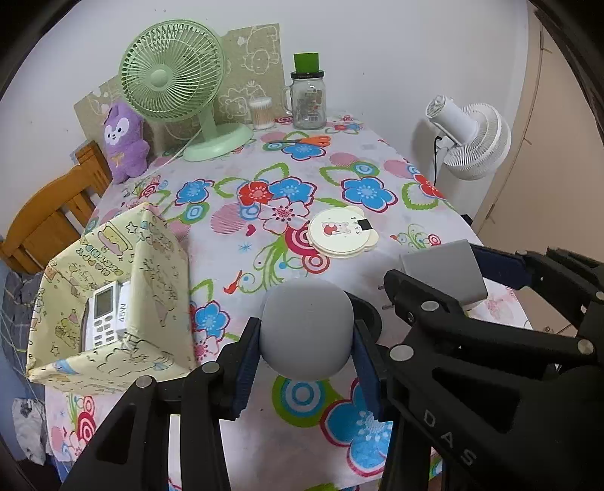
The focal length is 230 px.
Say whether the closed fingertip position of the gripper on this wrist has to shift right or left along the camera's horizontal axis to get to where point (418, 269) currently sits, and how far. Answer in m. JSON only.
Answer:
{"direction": "right", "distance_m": 0.061}

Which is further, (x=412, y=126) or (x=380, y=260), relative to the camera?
(x=412, y=126)

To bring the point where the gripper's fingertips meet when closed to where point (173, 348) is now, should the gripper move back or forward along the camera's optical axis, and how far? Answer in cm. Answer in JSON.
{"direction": "forward", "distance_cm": 2.0}

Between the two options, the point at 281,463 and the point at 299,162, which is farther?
the point at 299,162

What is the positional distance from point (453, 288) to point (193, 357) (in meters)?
0.209

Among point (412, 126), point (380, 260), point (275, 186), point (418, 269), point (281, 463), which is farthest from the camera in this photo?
point (412, 126)

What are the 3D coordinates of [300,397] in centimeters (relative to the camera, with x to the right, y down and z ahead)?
(-0.3, 11.1, 17.0)

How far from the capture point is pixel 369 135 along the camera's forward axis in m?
0.439

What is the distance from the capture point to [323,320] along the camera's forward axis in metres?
0.108

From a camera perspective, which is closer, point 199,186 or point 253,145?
point 199,186

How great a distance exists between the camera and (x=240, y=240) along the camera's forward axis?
276 millimetres

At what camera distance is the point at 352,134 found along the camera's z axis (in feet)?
1.451

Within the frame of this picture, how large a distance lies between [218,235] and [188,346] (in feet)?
0.495

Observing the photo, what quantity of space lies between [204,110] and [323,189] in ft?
1.076

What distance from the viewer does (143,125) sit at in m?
0.418

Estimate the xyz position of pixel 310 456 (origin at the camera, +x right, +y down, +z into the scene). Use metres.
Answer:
(0.005, 0.153, 0.139)

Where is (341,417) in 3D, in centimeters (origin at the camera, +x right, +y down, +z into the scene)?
(3.0, 12.4, 15.7)

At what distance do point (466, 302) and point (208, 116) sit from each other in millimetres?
539

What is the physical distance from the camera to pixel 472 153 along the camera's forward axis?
48.2 cm

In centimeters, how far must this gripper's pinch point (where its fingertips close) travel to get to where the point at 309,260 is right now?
12.7

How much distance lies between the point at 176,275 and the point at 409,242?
260mm

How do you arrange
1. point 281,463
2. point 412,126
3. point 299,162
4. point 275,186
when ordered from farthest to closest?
point 412,126, point 299,162, point 275,186, point 281,463

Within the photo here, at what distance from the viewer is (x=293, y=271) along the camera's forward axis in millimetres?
244

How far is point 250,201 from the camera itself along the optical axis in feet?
1.027

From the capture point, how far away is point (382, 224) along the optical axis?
27.6 cm

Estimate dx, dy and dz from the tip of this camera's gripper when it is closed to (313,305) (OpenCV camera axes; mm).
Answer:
(5, -14, -18)

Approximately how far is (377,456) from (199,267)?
26.7cm
